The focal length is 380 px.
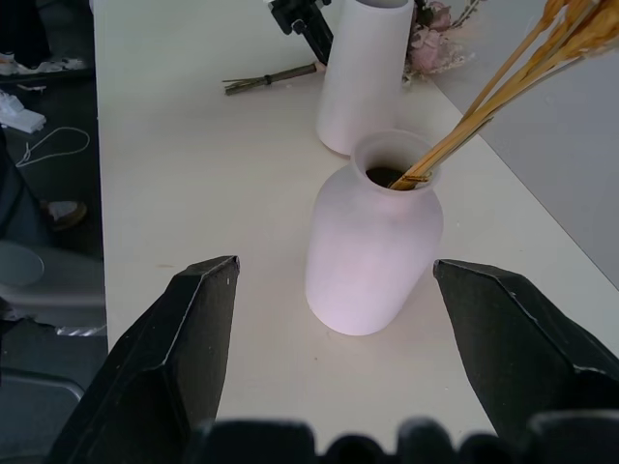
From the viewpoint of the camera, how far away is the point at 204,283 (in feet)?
0.249

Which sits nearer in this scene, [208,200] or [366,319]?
[366,319]

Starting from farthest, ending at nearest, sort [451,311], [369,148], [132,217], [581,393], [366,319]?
[132,217] → [366,319] → [369,148] → [451,311] → [581,393]

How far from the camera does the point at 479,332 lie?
0.082 m

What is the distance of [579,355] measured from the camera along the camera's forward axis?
0.060 metres

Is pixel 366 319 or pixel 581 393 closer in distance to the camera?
pixel 581 393

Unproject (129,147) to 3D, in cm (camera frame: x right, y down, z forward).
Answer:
(-17.8, -8.5, 38.5)

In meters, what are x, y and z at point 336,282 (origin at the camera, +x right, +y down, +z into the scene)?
(0.020, 0.032, 0.239)

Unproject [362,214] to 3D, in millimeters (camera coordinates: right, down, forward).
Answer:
(30, -9, 198)

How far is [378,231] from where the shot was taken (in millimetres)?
198

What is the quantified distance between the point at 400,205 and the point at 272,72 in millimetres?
351

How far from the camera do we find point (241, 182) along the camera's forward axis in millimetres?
369

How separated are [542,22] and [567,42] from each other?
0.018 metres

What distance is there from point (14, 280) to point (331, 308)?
0.398 m

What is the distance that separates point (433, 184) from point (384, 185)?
0.032 m

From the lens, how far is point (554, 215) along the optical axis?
385 millimetres

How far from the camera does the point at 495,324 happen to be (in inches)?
2.98

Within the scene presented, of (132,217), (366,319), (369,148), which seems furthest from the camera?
(132,217)

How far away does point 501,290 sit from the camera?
0.074 metres

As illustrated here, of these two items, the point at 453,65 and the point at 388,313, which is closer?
the point at 388,313

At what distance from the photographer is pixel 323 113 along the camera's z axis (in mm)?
368

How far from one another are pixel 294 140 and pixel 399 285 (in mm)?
232

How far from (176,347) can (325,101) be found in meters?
0.332
